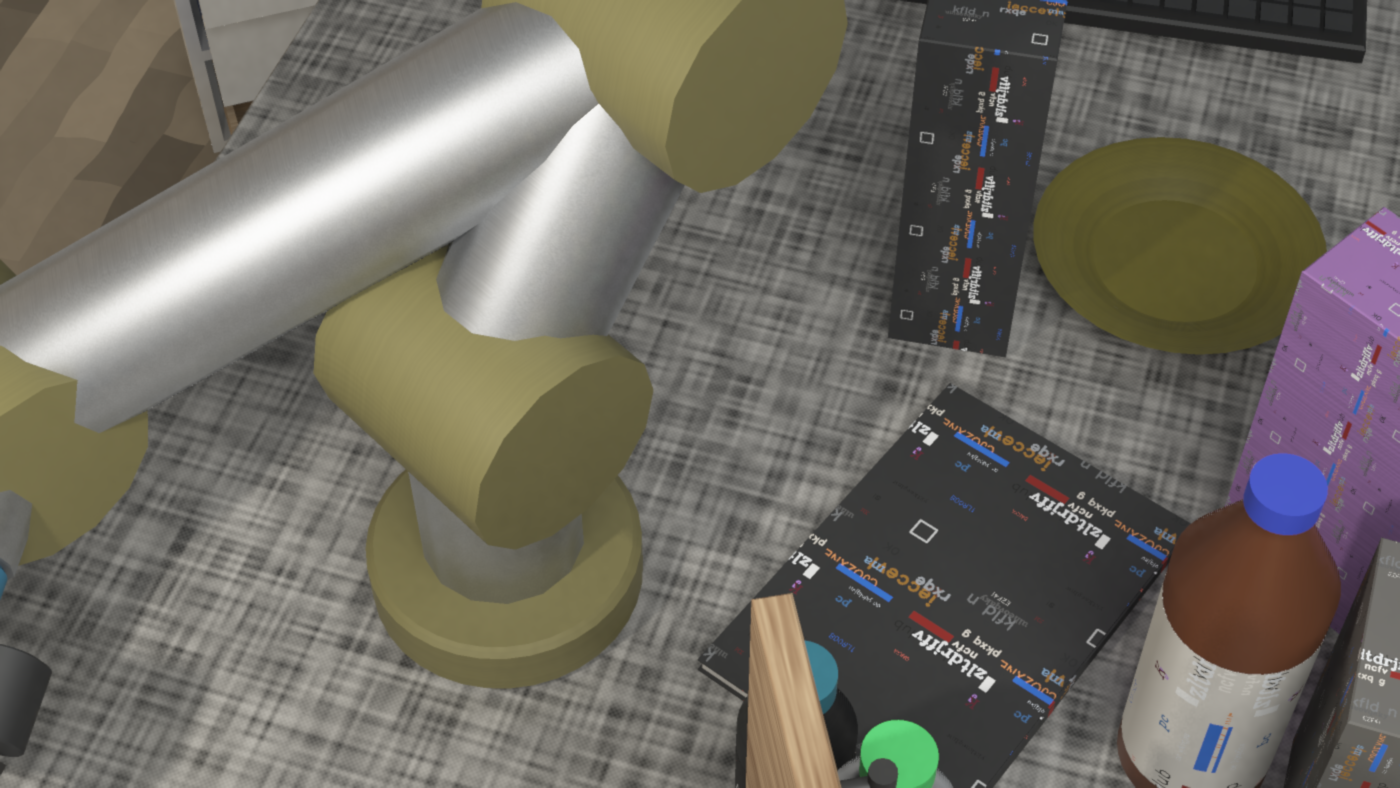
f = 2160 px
How far back from the lens is the surface at 431,284 (cm)? Answer in JSON. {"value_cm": 91.7}
depth from camera for the bottle at 1233,636
Measure in cm. Answer in JSON. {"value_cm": 87.2}
How far into the scene is the box at 972,169, counting from the camera (cm)? Answer in JSON. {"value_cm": 104.9}
The surface at 123,328 and the plate at 1176,244: which of them is farther from the lens? Answer in JSON. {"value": "plate at 1176,244"}
Does the surface at 306,632 lie beyond 40 centimeters of the camera? Answer in JSON. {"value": true}
